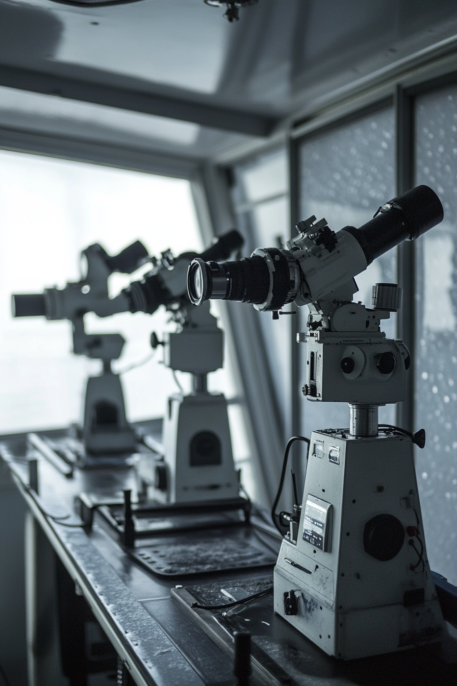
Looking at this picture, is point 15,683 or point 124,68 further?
point 15,683

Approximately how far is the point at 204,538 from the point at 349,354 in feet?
3.13

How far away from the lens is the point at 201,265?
52.5 inches

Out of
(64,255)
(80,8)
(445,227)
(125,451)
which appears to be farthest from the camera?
(64,255)

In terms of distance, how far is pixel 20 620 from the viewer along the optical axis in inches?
137

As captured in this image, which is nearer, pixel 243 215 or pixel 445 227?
pixel 445 227

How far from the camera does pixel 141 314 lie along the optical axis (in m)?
4.02

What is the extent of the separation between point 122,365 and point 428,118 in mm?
2343

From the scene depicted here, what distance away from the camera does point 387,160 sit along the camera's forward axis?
8.97 ft

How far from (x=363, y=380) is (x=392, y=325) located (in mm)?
1474

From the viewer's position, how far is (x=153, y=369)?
4.10 metres

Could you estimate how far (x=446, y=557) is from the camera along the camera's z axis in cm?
250

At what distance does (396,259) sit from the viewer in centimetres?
261

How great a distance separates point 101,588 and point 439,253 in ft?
5.73

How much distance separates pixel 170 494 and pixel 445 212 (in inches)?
59.4

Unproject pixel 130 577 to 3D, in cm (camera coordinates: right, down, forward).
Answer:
(-27, 63, 169)

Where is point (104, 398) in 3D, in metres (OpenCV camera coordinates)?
(-0.62, 0.28, 3.14)

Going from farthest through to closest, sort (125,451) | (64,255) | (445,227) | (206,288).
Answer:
(64,255), (125,451), (445,227), (206,288)

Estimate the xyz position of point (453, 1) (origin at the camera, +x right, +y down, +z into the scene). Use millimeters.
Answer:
(718, -1087, 1998)

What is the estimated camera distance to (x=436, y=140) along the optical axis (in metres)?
2.45

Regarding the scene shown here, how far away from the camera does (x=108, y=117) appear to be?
3.16m

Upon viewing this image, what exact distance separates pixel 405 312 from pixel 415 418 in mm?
447
